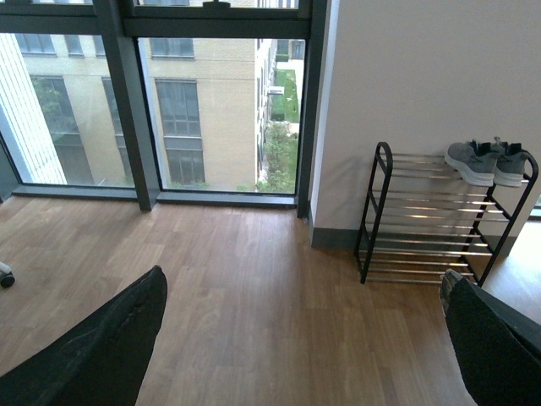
[request] Less than 0.57 m between the lens and point (505,271)? Answer in JSON.
[reply] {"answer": false}
[request] Please compute the straight-line distance between point (474,307) and point (492,145). I need it in metres. Answer in JSON.
[reply] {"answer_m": 1.05}
[request] Quick one: depth of point (98,293), in metres? Answer in JSON.
[reply] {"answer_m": 1.19}
[request] Need to know the nearer one: point (492,145) or point (254,279). Answer in JSON.
[reply] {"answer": "point (492,145)"}
[request] How far does point (98,293) sit from point (143,15), in metres? Answer in JSON.
[reply] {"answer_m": 1.06}
[request] Camera-wise, point (474,307) or point (143,15), which is closer? Answer in JSON.
[reply] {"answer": "point (474,307)"}
